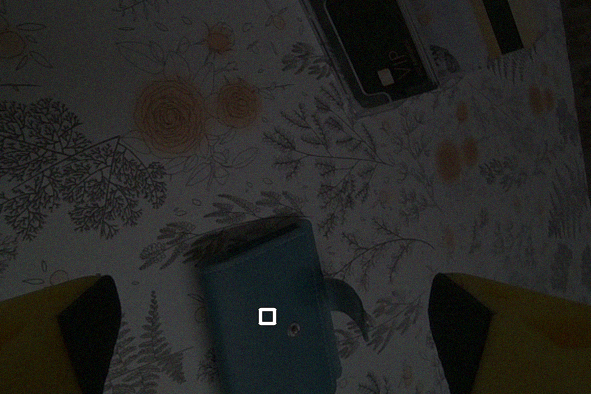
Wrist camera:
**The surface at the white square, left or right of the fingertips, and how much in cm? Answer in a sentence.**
Taken left-right from the claw, the surface at the white square is located 0.1 centimeters left.

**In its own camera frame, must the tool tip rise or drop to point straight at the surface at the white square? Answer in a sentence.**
For the fingers to point right at the surface at the white square, the wrist-cam view says move down.

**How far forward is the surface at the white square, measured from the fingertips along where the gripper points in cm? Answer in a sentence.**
The fingertips would draw level with the surface at the white square after a forward move of 8.5 centimeters.

